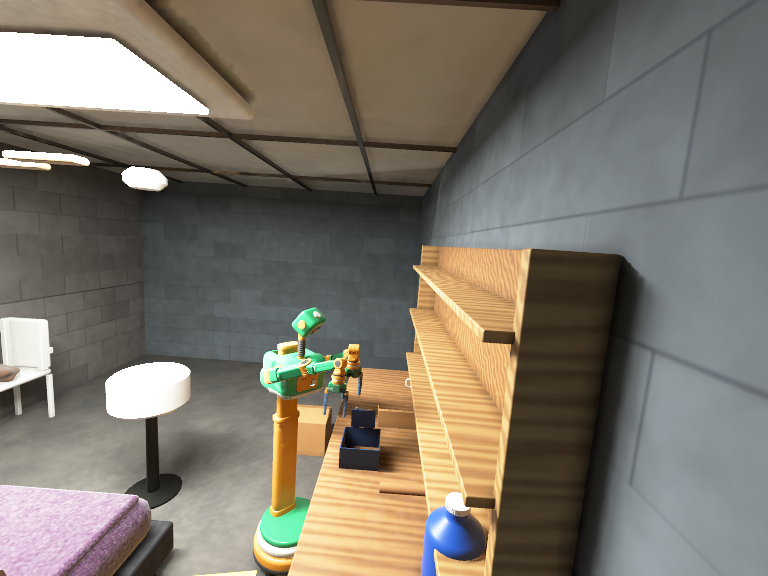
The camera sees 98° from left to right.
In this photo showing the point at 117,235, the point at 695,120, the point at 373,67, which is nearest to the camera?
the point at 695,120

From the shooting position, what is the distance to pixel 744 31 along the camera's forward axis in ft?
1.307

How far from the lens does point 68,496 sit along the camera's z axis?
1750 millimetres

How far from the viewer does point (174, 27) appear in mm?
1154

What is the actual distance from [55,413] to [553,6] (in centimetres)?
489.8

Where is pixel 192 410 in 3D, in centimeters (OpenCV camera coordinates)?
(-204.3, 130.7, 358.0)

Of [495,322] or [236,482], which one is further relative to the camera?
[236,482]

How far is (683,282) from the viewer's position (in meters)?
0.458

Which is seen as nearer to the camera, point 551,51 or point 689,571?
point 689,571

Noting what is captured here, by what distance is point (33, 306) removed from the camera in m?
3.427

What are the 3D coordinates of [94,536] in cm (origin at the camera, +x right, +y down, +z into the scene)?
(-132.7, 113.9, 153.8)

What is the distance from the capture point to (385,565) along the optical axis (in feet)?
3.535

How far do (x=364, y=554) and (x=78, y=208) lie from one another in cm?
474.2

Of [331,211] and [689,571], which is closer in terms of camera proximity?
[689,571]

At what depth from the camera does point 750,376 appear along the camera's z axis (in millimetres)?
367

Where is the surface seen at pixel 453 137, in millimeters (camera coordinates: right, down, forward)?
(436, -943, 2103)

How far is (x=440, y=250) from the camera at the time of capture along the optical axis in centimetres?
250.3

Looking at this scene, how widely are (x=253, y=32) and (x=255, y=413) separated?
3.439 metres

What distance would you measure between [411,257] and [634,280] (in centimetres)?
428.9

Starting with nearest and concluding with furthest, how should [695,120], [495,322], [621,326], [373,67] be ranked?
[695,120], [621,326], [495,322], [373,67]

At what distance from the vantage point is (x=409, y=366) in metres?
2.375

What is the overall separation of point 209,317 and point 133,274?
116.1cm

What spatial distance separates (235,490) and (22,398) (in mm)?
2712
